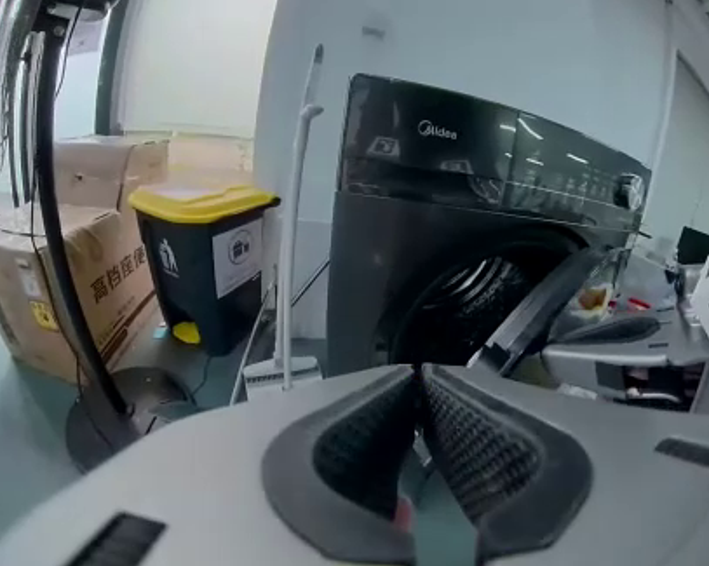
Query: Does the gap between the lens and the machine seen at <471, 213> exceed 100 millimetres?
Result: Yes.
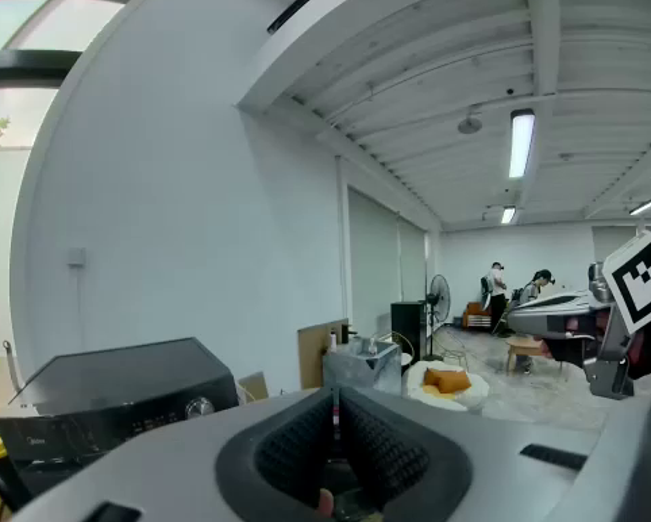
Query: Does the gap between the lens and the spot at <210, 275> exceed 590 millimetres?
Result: Yes.
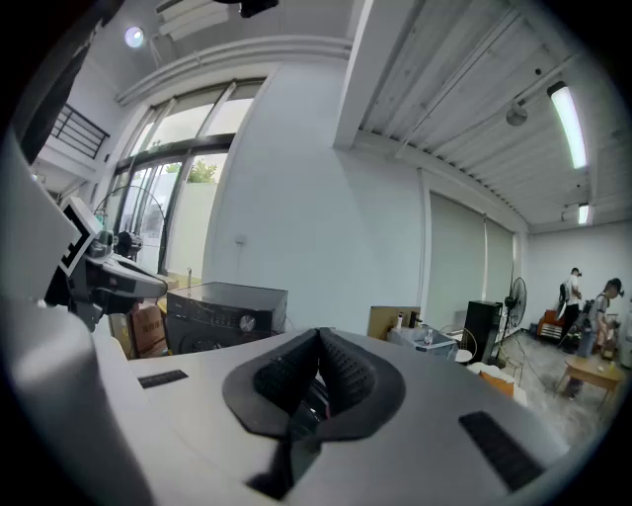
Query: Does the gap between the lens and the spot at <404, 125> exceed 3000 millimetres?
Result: No.
